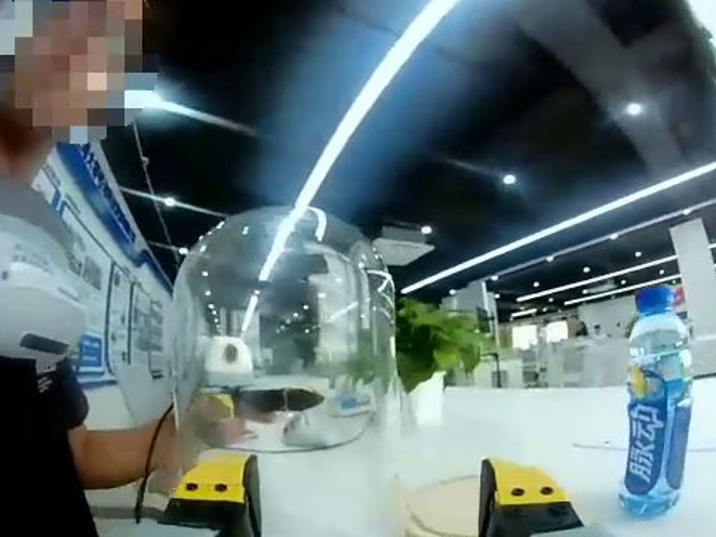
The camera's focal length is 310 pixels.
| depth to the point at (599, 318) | 4.07 meters |
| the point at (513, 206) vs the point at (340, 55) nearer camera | the point at (340, 55) |
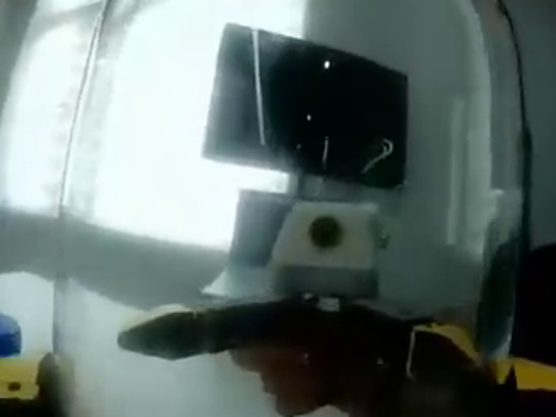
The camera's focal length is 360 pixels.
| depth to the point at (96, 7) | 1.55 meters |
